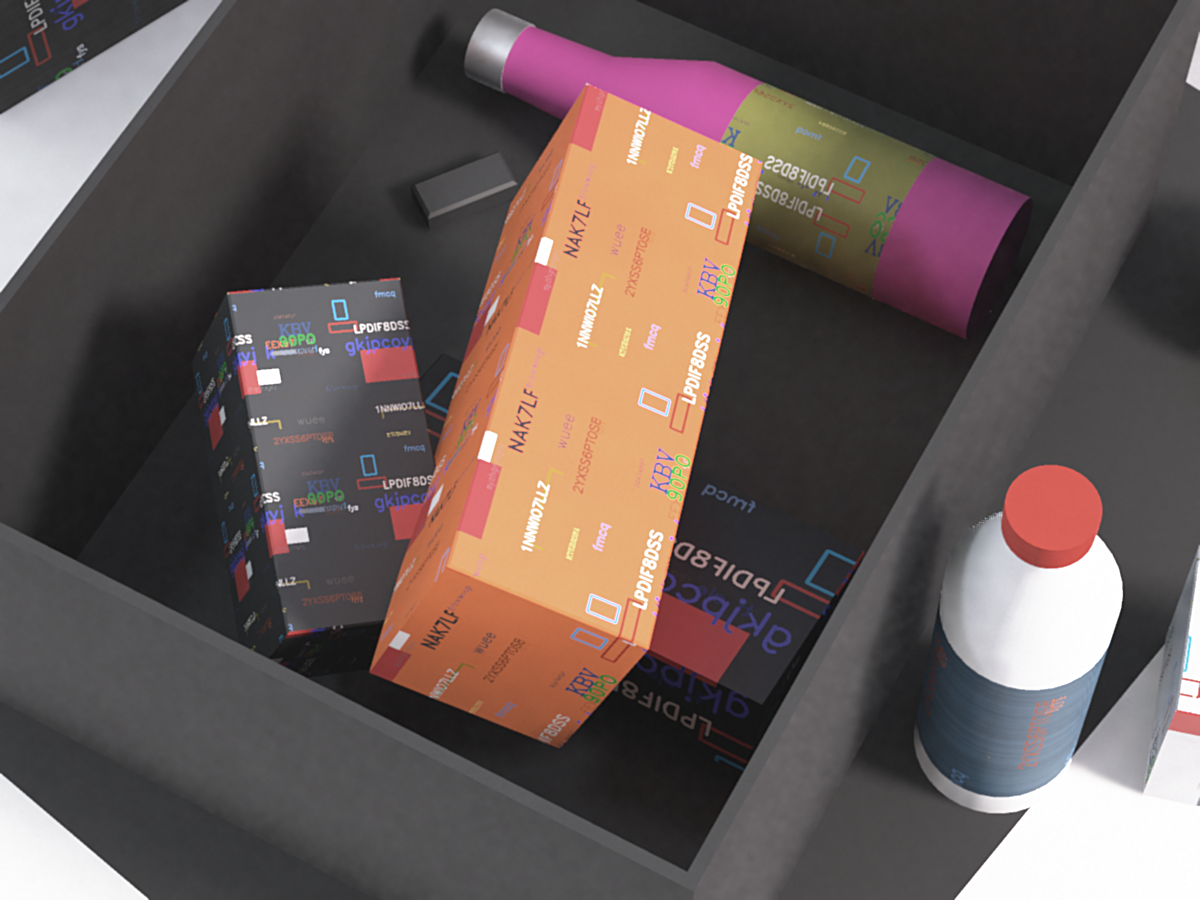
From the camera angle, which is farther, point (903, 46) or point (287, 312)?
point (903, 46)

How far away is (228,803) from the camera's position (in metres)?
1.024

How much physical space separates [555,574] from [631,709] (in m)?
0.152

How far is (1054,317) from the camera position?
1033mm

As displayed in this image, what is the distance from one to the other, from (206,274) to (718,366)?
202 millimetres

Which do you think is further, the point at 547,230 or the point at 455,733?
the point at 455,733

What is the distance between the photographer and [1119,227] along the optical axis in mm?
1092

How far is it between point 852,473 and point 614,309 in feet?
0.626

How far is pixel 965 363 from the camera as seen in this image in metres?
1.129

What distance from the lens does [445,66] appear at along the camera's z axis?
47.35 inches

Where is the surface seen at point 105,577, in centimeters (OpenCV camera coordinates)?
(-15.5, 4.0, 90.2)

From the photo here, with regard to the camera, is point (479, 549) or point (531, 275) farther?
point (531, 275)

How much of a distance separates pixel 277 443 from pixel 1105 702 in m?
0.326

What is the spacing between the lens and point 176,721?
3.198 ft

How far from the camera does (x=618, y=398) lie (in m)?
0.930

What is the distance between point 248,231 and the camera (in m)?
1.108

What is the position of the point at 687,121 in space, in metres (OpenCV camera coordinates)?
(0.034, -0.128, 1.117)
